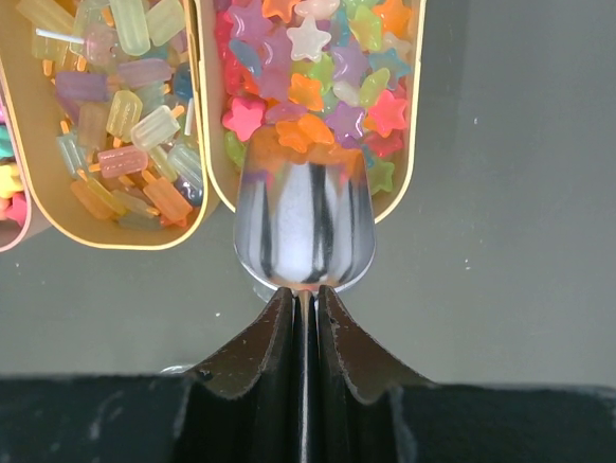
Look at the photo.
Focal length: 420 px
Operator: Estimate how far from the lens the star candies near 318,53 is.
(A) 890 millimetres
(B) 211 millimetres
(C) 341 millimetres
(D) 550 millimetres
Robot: (B)
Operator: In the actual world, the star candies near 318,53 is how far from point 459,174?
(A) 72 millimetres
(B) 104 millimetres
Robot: (B)
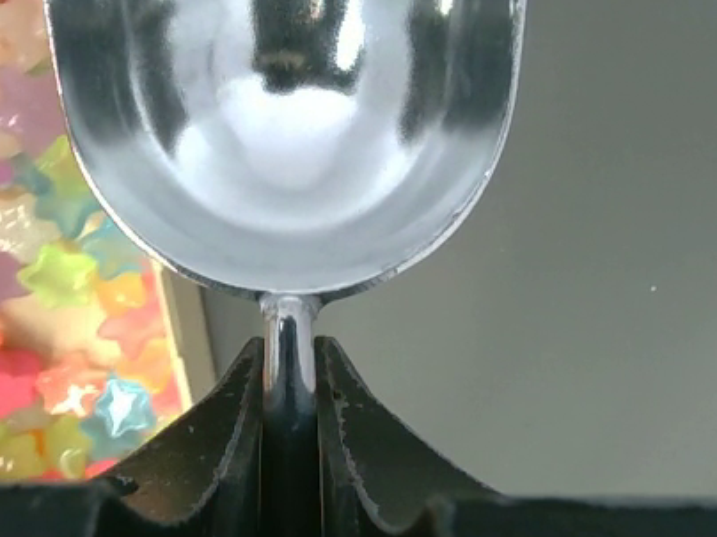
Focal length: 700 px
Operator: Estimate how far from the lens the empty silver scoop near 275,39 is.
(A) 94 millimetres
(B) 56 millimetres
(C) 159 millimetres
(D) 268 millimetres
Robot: (A)
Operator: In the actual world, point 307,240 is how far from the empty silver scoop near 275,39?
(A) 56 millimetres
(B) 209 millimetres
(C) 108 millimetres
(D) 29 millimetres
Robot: (D)
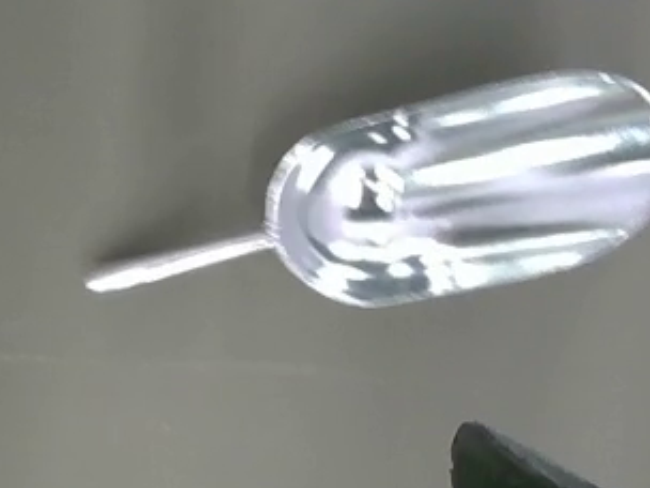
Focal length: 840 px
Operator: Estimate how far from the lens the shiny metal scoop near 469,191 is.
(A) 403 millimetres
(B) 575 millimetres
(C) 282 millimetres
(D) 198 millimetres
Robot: (C)
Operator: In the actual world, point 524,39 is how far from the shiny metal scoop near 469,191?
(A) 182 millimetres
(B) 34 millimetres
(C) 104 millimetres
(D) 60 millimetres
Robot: (D)
